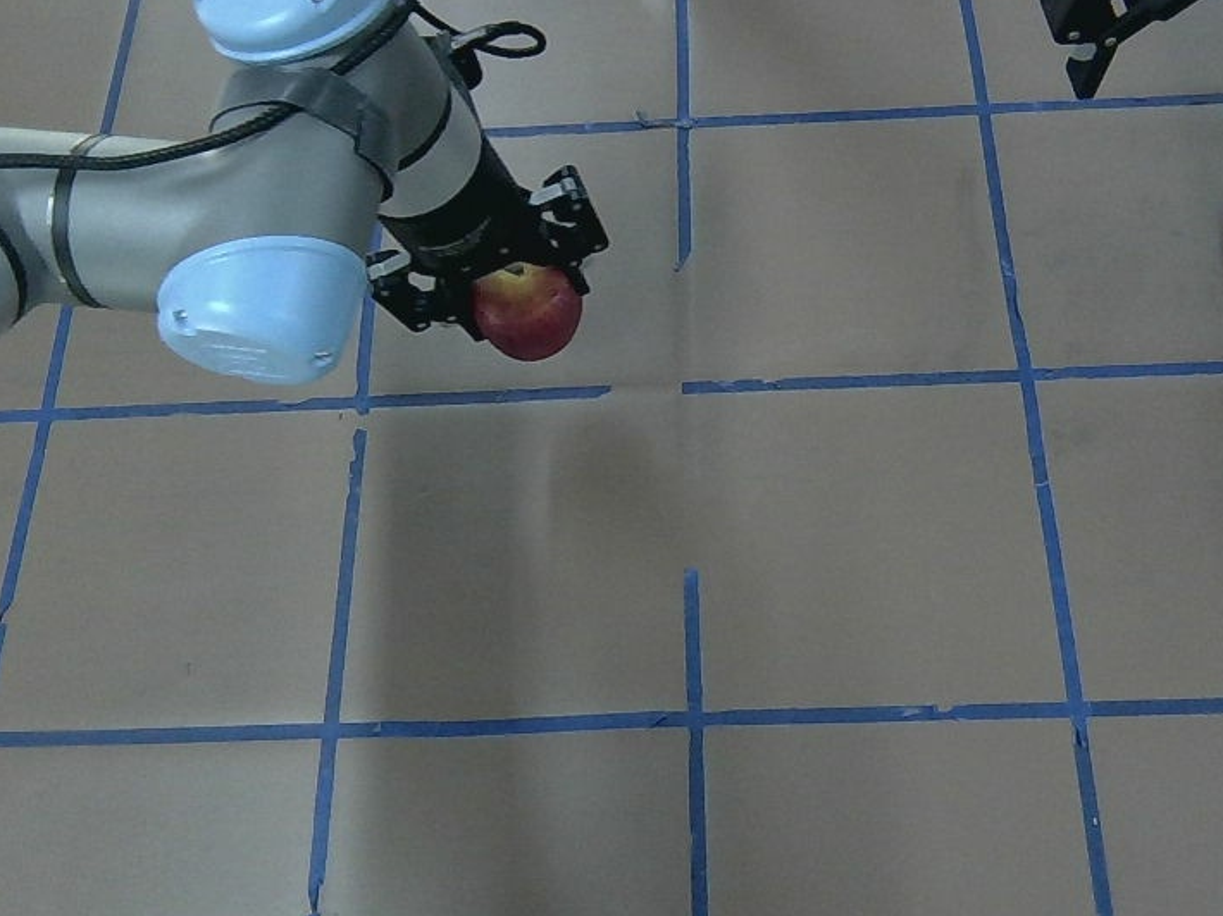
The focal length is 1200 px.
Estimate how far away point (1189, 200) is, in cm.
92.7
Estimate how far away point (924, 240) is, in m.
0.923
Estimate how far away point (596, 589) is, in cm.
82.6
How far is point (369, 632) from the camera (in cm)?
82.4
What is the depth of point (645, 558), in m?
0.832
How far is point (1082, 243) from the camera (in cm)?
91.3
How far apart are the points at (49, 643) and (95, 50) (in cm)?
52.4
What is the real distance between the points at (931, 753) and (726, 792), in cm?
13.3
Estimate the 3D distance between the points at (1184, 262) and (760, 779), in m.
0.496
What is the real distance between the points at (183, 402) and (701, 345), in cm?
39.1
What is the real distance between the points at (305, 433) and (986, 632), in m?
0.503
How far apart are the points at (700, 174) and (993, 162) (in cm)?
23.1
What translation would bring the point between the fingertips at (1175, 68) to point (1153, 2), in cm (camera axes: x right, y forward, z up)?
-3.8, -6.8, 0.8
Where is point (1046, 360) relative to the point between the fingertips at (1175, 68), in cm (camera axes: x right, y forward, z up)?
4.1, 31.5, -12.4
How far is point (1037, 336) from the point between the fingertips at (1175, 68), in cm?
34.4
